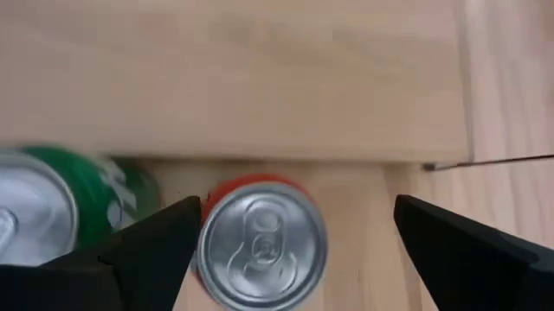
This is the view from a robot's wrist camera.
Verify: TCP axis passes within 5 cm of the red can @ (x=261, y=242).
yes
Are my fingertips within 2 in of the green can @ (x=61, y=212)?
no
